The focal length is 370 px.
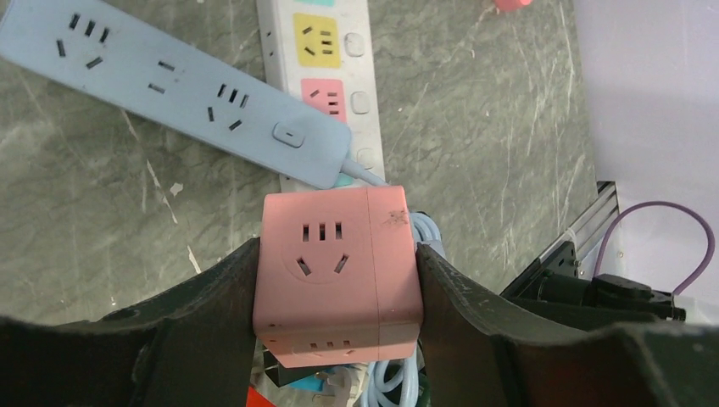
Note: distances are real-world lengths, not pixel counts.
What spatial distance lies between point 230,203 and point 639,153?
0.647 metres

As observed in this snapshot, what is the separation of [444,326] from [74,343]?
3.23 inches

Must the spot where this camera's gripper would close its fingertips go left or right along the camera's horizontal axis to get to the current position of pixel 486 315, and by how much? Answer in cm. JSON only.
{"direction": "right", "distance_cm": 3.3}

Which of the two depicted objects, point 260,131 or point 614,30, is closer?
point 260,131

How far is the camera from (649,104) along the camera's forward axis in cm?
55.0

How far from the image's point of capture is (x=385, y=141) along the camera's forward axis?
0.328 m

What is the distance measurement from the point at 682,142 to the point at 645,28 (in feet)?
0.578

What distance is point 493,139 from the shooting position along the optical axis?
0.424 m

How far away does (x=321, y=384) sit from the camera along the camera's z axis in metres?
0.272

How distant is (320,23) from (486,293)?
223mm

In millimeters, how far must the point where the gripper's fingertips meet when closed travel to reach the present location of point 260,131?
101

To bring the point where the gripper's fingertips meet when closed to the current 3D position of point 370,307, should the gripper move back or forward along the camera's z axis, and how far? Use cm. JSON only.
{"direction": "back", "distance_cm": 2.3}

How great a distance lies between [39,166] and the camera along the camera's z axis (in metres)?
0.190

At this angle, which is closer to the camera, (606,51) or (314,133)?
(314,133)

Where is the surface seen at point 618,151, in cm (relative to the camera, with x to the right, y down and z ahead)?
(43.6, -9.1, 60.8)

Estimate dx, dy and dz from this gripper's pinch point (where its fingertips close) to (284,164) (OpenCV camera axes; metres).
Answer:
(-0.039, -0.042, 0.073)

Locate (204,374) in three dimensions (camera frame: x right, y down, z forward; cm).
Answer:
(-3.6, 4.0, 8.6)

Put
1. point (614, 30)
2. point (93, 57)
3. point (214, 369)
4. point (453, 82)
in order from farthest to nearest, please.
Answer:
point (614, 30) > point (453, 82) > point (93, 57) > point (214, 369)

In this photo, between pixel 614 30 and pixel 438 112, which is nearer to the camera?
pixel 438 112

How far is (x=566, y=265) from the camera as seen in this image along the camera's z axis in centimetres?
53.0

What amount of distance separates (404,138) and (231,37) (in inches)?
6.61

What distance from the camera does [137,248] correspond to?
0.219 meters

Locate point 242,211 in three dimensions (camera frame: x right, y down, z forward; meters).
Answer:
(-0.081, 0.004, 0.255)

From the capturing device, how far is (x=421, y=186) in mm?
359

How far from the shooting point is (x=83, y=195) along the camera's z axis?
20.2 cm

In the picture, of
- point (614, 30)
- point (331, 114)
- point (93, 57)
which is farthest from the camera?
point (614, 30)

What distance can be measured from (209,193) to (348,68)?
0.132 meters
